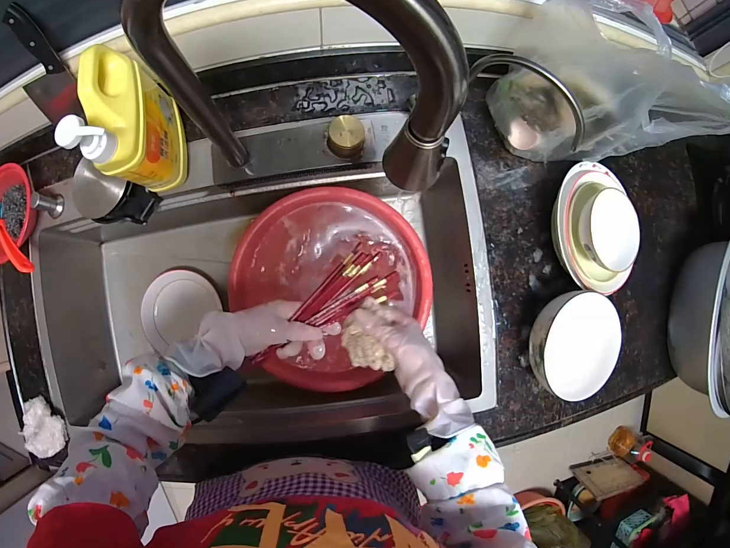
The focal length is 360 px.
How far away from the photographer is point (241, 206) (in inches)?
23.09

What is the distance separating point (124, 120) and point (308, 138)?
247 millimetres

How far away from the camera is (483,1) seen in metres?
0.334

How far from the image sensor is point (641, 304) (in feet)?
1.750

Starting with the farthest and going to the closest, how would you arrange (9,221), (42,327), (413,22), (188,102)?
(42,327) > (9,221) > (188,102) > (413,22)

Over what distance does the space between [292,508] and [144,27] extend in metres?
0.357

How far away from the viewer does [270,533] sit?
0.197m

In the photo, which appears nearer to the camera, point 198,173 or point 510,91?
point 510,91

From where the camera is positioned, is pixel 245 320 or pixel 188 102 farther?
pixel 245 320

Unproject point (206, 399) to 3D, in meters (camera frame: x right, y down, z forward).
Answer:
(-0.182, 0.145, 0.373)

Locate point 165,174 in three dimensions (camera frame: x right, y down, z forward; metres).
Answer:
(-0.240, -0.125, 0.383)

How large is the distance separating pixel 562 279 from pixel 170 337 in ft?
2.334

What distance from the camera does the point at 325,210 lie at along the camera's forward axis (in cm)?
59.4

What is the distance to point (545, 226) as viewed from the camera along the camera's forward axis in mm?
510

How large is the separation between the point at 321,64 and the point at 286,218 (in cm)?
25.7

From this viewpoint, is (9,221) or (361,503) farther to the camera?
(9,221)

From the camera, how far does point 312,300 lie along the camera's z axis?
0.486m

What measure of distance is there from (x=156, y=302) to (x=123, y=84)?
1.532 ft

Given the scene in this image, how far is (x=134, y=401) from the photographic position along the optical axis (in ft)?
0.984

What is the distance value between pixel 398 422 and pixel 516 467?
115.7cm

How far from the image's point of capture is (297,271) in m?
0.589

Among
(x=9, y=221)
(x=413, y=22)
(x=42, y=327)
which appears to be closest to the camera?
(x=413, y=22)

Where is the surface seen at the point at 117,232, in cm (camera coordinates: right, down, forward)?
(-51.2, -9.2, 62.5)
